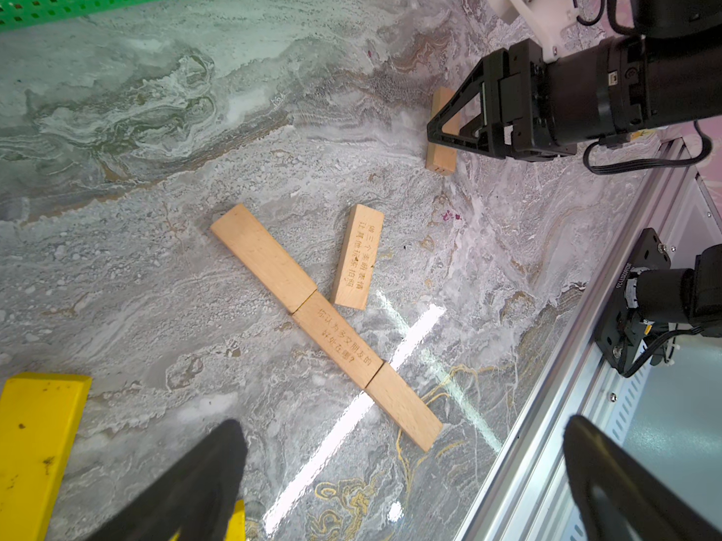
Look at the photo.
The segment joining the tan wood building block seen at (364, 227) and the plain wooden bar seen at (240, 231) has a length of 0.088 m.
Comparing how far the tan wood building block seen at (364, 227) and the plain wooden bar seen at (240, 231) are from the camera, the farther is the tan wood building block.
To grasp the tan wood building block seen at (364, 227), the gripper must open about 0.027 m.
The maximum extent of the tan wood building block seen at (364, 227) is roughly 0.073 m.
